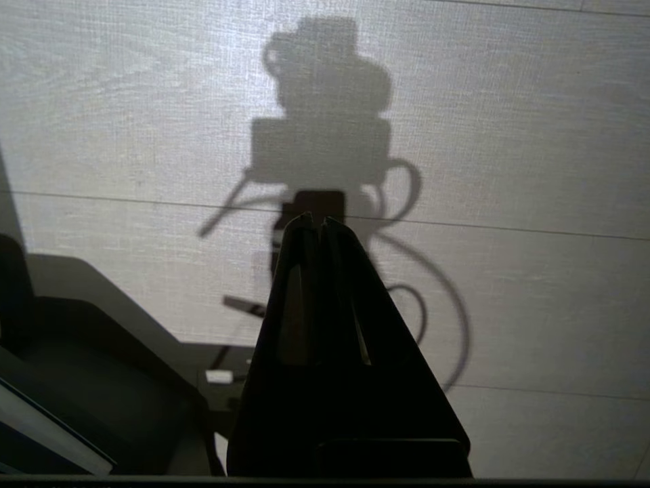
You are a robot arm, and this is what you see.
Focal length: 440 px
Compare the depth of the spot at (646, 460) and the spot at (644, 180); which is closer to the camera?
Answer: the spot at (644, 180)
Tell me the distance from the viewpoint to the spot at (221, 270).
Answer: 0.448 m
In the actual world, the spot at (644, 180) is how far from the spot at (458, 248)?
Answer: 0.181 m
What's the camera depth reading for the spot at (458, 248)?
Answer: 0.455 m
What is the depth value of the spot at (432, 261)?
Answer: 0.459 m
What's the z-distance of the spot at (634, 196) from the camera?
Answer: 0.447 m
